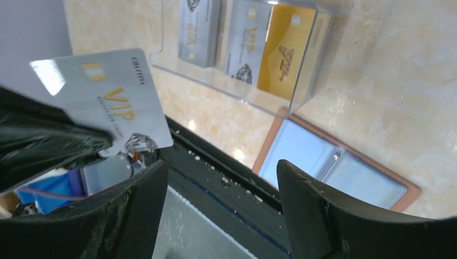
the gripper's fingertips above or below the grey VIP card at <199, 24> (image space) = Below.
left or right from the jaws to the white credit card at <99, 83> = Left.
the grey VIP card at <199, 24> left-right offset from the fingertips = 3 centimetres left.
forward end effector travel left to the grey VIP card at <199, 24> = 21 centimetres.
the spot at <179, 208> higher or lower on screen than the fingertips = Lower.
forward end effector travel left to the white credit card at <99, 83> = 2 centimetres.
